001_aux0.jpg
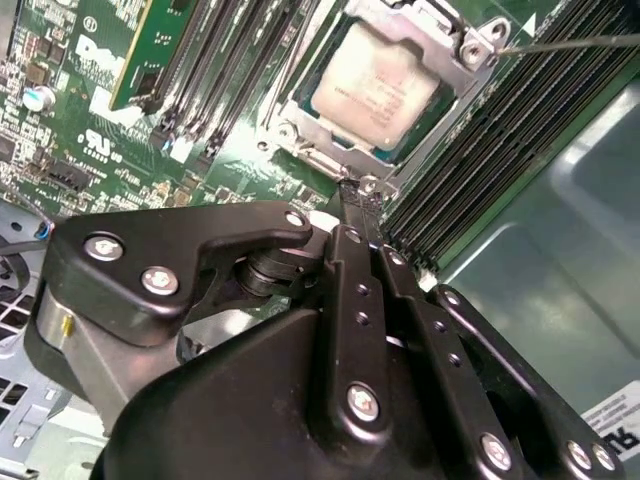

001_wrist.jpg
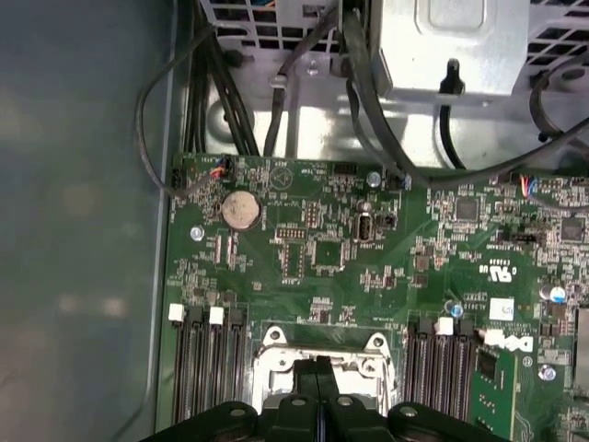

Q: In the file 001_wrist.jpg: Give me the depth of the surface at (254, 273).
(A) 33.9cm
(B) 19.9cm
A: B
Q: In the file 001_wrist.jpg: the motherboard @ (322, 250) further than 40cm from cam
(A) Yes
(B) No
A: B
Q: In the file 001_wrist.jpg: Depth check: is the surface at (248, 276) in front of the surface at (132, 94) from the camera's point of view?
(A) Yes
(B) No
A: B
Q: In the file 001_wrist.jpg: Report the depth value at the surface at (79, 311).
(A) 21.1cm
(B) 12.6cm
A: B
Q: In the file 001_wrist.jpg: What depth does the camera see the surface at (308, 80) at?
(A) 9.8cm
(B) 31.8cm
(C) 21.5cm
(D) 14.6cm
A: C
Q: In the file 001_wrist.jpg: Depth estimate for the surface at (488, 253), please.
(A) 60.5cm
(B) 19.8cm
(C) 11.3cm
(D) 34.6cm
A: B
